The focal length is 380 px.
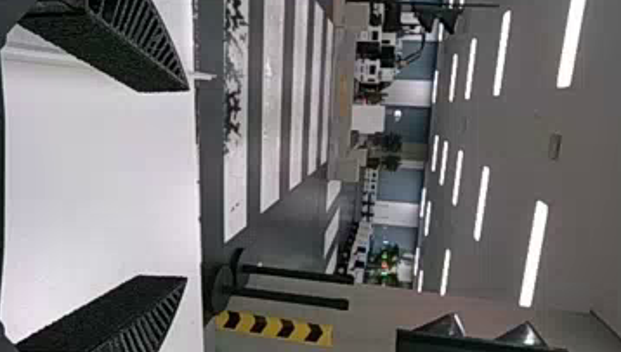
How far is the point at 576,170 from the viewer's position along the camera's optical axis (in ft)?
10.480

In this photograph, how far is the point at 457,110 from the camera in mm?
9161

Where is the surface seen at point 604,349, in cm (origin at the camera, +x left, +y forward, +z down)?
(-187.8, 231.2, 111.0)

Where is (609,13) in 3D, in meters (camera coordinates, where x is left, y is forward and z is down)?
(-2.385, 2.940, -1.302)

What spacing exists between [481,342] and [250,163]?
202.4cm

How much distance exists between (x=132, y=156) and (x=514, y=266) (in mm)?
4913

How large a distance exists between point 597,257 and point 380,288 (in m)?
1.657

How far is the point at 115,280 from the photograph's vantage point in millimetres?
461

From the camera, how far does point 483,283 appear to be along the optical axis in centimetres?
563.8

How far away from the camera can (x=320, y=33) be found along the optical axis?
512.3 cm

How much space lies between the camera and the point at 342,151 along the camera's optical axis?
23.937ft

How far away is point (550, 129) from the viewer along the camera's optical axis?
379.7 cm

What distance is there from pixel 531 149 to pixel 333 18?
3.563m

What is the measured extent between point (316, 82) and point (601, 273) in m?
3.762

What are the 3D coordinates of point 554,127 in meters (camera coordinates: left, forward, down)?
(-2.454, 3.712, -0.489)

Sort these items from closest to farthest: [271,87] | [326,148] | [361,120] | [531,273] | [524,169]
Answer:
[271,87], [531,273], [524,169], [326,148], [361,120]

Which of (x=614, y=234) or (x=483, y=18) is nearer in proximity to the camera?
(x=614, y=234)

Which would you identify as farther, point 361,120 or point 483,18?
point 361,120

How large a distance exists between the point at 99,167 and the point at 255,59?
2.621 meters

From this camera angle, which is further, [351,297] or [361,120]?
[361,120]

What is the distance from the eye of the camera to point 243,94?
272.1 centimetres

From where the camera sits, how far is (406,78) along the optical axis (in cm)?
1261.8

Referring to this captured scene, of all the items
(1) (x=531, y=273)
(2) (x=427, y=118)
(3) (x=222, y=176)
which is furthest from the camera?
(2) (x=427, y=118)
